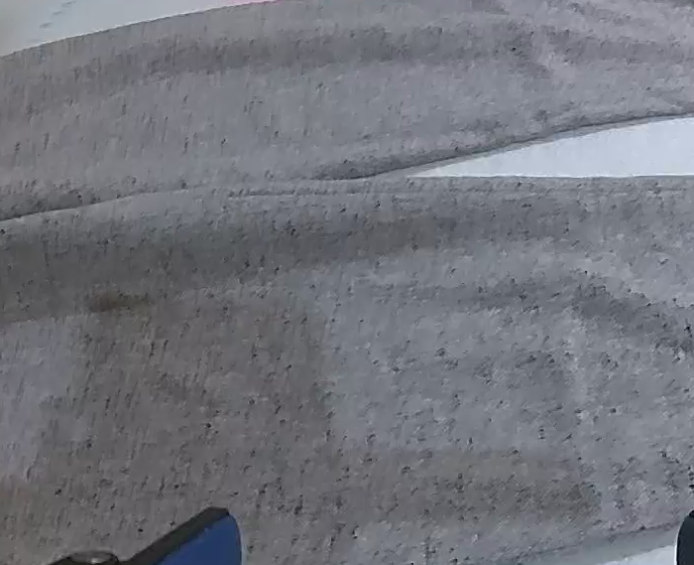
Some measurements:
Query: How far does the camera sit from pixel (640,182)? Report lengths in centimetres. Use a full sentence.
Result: Looking through the camera, pixel (640,182) is about 32 cm away.
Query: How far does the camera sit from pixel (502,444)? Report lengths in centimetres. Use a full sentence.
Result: Looking through the camera, pixel (502,444) is about 25 cm away.
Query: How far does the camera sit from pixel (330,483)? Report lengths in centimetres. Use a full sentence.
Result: Looking through the camera, pixel (330,483) is about 25 cm away.
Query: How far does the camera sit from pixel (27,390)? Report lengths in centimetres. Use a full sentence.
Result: Looking through the camera, pixel (27,390) is about 30 cm away.
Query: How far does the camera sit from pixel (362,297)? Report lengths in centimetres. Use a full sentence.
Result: Looking through the camera, pixel (362,297) is about 30 cm away.
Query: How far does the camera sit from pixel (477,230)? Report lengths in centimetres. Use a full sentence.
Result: Looking through the camera, pixel (477,230) is about 31 cm away.
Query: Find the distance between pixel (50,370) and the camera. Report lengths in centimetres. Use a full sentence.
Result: Pixel (50,370) lies at roughly 30 cm from the camera.
